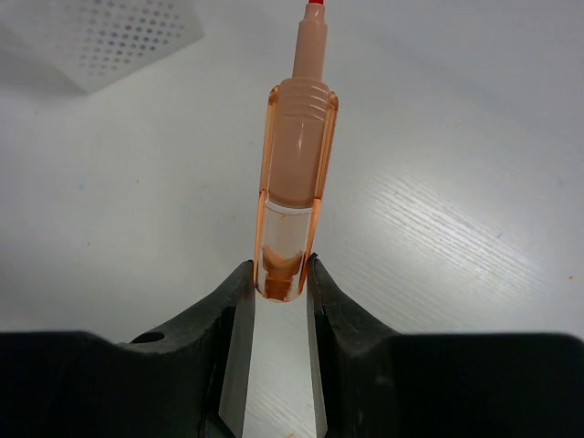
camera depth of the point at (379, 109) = 11.8 inches
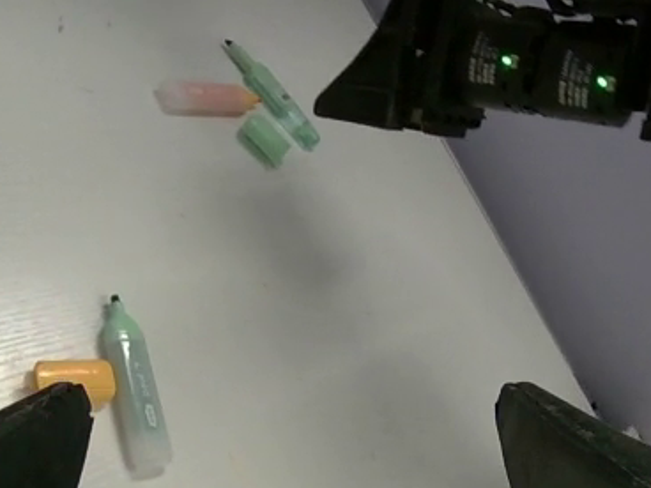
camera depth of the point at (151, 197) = 18.3 inches
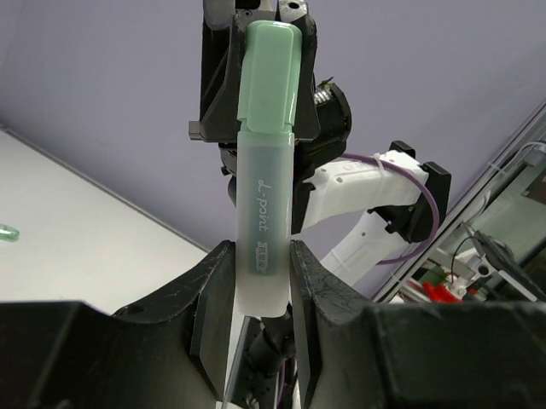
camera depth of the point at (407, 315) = 1.3 inches
